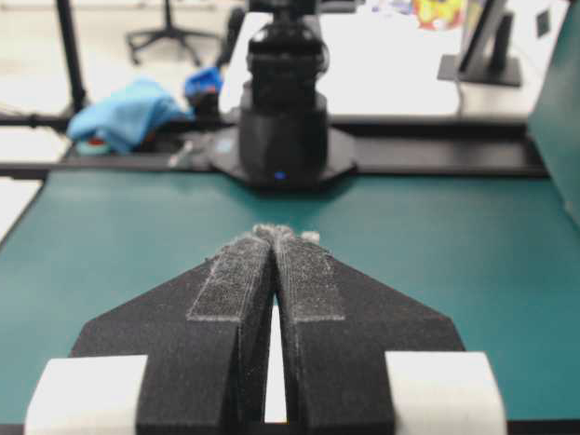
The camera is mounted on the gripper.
Operator: how far away is the point at (x=498, y=320) from the camera in this shot
[a] 56.3 centimeters
[b] 105.1 centimeters
[c] 30.1 centimeters
Robot: a
Operator: Please compute the straight-line distance between the point at (x=453, y=375) and the point at (x=498, y=320).
[a] 11.0 centimeters
[b] 24.0 centimeters
[c] 52.3 centimeters
[d] 113.8 centimeters
Robot: c
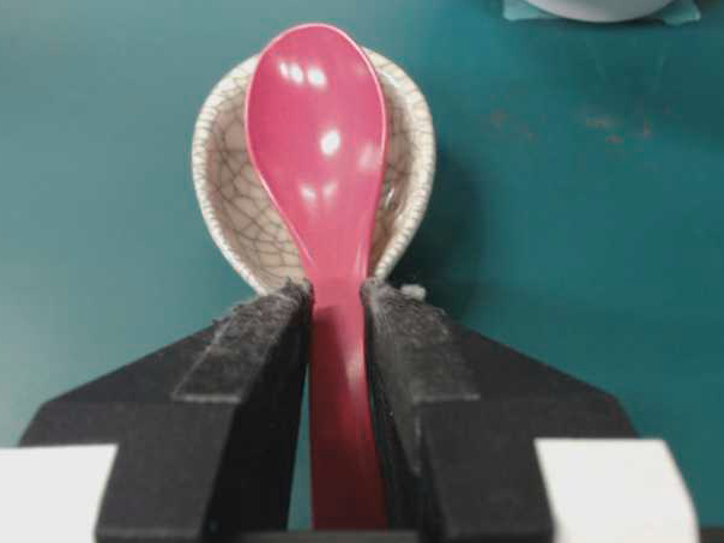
Operator: how far away is the point at (x=655, y=176) from the camera in this shot
[a] 32.6 centimeters
[b] 46.5 centimeters
[c] 66.3 centimeters
[d] 22.9 centimeters
Robot: d
Operator: Please compute the straight-line distance between the point at (x=655, y=176) and the point at (x=90, y=423).
[a] 10.9 centimeters
[b] 19.1 centimeters
Robot: b
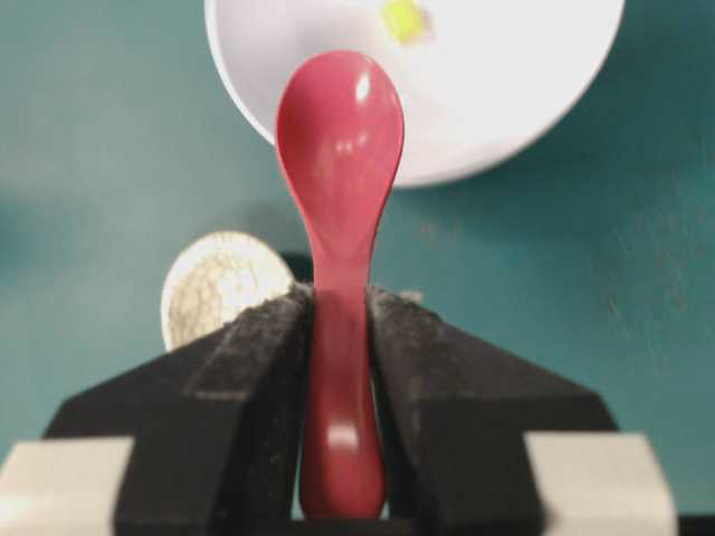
Operator: how far away is the point at (x=588, y=54) from the camera in this shot
[a] 73.5 centimeters
[b] 126.1 centimeters
[c] 42.8 centimeters
[d] 25.0 centimeters
Robot: d
Operator: Please compute the straight-line distance between the point at (x=41, y=125) and the point at (x=531, y=360).
[a] 14.0 centimeters
[b] 26.4 centimeters
Robot: b
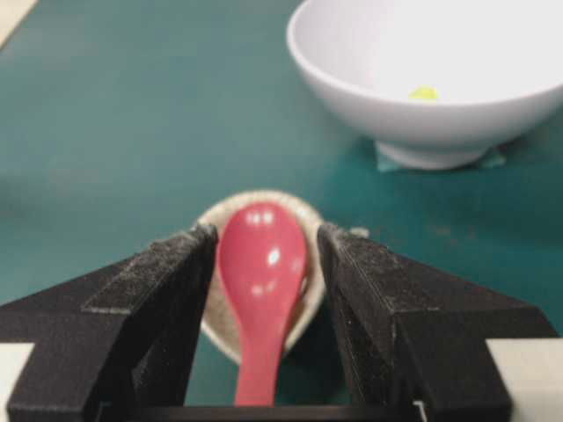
Operator: how far away is the point at (x=541, y=99) from the camera in this shot
[a] 33.5 centimeters
[b] 23.3 centimeters
Robot: b
Operator: Please compute the straight-line distance between the point at (x=444, y=223) and the point at (x=302, y=226).
[a] 7.5 centimeters
[b] 4.5 centimeters
Robot: a
